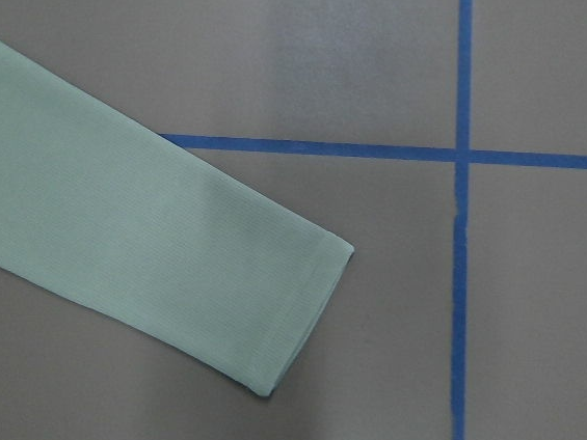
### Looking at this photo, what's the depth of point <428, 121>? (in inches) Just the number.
14.2

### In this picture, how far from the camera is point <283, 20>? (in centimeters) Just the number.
37.8

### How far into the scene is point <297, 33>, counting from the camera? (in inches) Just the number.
14.8

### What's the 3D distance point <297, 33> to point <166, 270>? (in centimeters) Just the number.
20.8

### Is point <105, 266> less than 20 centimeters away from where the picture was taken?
no

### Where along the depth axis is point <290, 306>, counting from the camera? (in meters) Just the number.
0.346

